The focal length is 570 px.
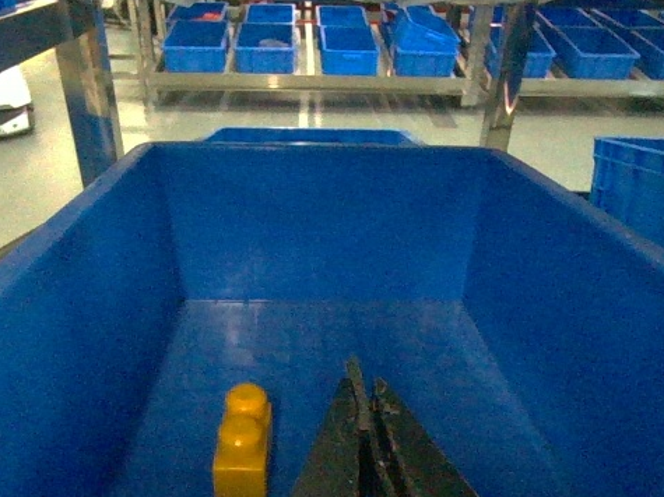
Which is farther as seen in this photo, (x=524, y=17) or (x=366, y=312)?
(x=524, y=17)

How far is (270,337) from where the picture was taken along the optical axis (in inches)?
21.12

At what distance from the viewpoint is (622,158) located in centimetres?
91.3

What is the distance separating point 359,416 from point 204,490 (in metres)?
0.31

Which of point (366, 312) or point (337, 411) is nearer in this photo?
point (337, 411)

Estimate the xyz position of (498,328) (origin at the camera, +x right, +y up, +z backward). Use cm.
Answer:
(15.0, -7.3, -51.2)

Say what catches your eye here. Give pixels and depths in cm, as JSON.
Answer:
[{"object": "orange-yellow brick", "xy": [243, 448], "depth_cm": 32.6}]

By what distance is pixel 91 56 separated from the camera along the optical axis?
851 millimetres

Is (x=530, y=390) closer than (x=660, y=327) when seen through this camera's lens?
No

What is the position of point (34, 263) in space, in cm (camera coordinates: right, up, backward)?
(-14.9, -0.7, -27.7)

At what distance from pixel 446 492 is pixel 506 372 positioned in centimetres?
44.3

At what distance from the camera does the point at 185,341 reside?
0.53m

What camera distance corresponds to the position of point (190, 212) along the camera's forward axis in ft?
1.86

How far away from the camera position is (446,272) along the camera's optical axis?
0.60 metres

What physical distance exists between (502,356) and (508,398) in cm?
4.7

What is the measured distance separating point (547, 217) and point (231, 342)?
29.7cm

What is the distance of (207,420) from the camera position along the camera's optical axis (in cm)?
42.5

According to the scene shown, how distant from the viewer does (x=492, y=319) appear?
52.8 cm
